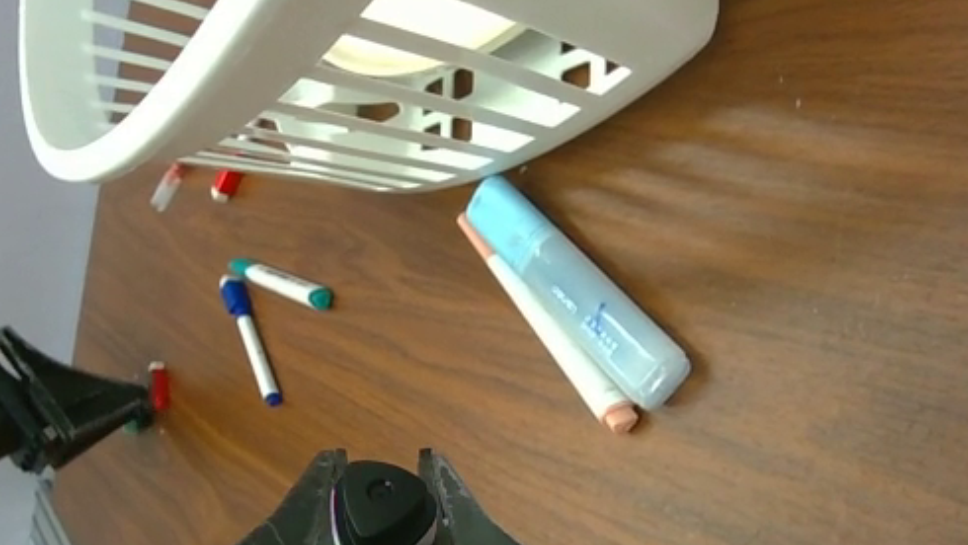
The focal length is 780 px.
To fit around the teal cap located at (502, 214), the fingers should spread 23 millimeters.
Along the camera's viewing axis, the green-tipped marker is 438 millimeters out.
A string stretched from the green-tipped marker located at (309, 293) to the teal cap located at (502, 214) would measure 161 millimeters.
